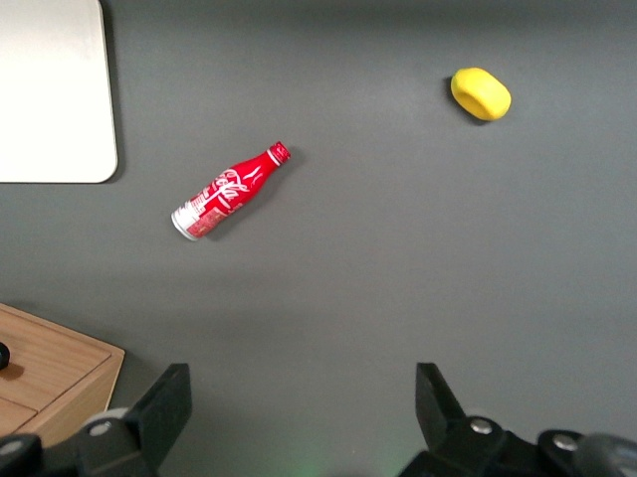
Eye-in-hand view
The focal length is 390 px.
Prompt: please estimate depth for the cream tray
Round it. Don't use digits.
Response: Fifty-five centimetres

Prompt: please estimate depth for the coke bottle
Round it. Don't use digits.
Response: Fifty-one centimetres

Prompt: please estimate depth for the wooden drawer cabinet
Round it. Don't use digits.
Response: Fifty centimetres

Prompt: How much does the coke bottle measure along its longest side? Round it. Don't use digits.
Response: Nineteen centimetres

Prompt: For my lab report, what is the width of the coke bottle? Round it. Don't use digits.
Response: Five centimetres

